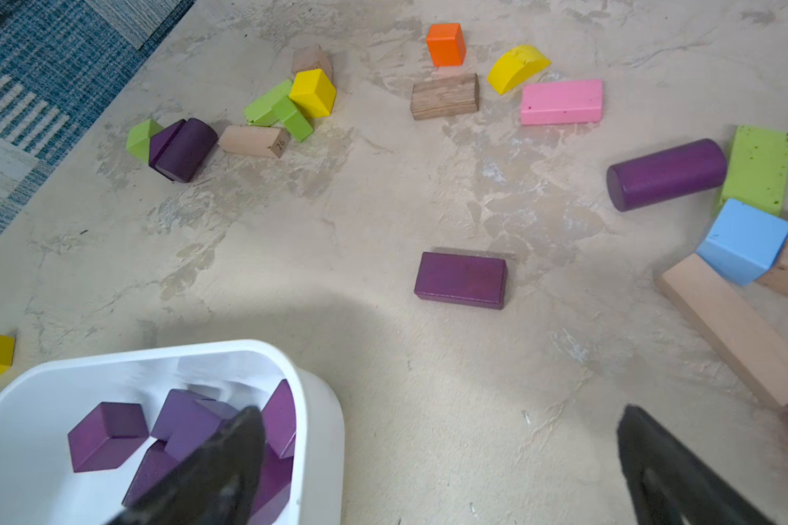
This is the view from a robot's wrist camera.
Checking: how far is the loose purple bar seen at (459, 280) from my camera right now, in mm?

I'd say 240 millimeters.

